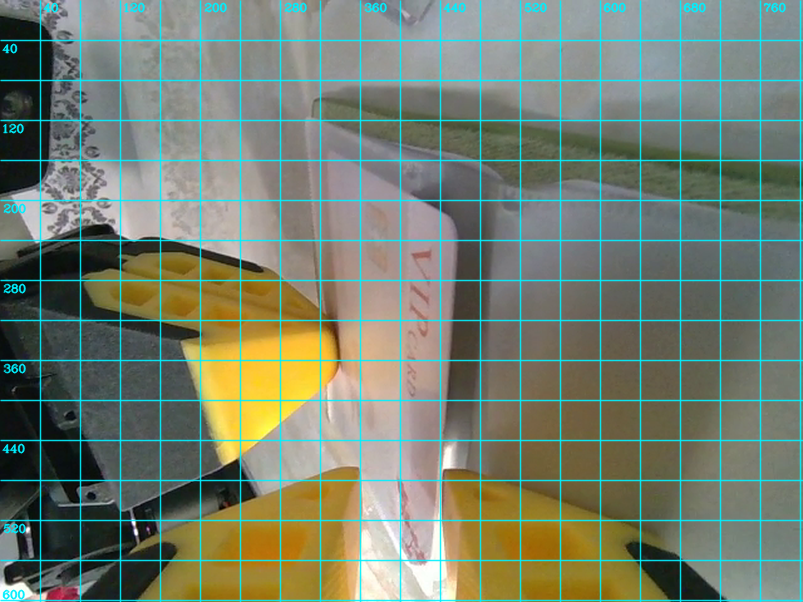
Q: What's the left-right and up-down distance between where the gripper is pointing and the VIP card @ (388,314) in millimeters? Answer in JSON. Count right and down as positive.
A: {"right_mm": -3, "down_mm": -26}
